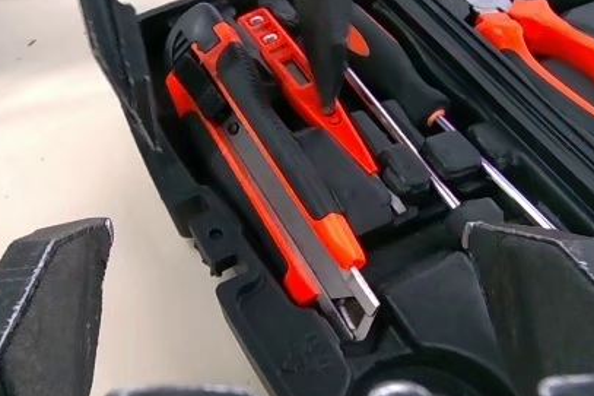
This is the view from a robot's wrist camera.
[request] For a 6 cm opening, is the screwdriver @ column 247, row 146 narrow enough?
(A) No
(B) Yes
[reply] (B)
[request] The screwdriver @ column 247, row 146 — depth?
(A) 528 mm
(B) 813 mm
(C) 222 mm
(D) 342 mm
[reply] (C)
